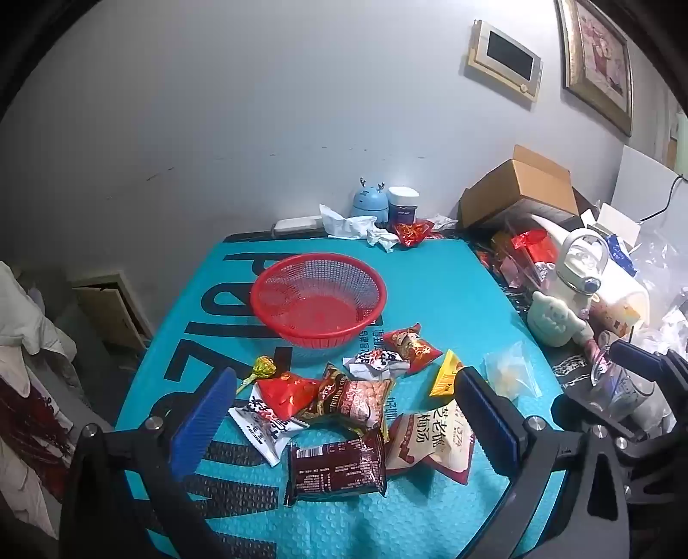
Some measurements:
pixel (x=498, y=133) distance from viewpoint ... 51.3 centimeters
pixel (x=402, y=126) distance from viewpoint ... 51.0 centimeters
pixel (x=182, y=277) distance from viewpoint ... 69.7 centimeters
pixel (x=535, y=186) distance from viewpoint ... 40.9 centimeters
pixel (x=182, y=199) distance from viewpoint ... 55.6 centimeters
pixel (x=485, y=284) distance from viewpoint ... 44.2 centimeters
